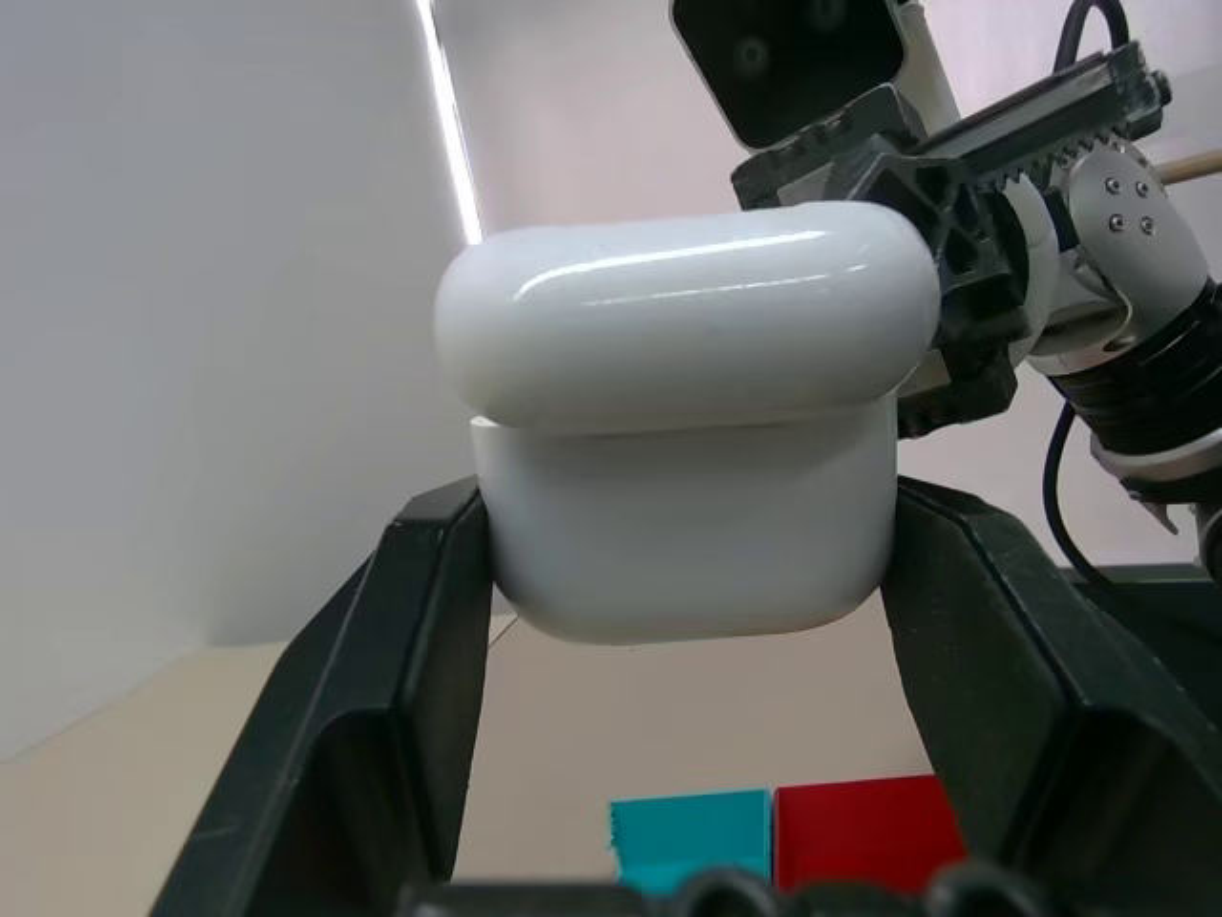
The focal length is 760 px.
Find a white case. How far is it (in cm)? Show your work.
Location: (688, 430)
Edges: (474, 446), (897, 409)
Size in pixels = sqrt((897 - 474)^2 + (446 - 409)^2) = 425 px
Physical size: about 4.7 cm
Depth = focal length * physical size / size in pixels = 760 * 4.7 / 425 = 8.4 cm
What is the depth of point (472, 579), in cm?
8.5
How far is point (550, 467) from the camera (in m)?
0.084
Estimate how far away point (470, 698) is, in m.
0.081
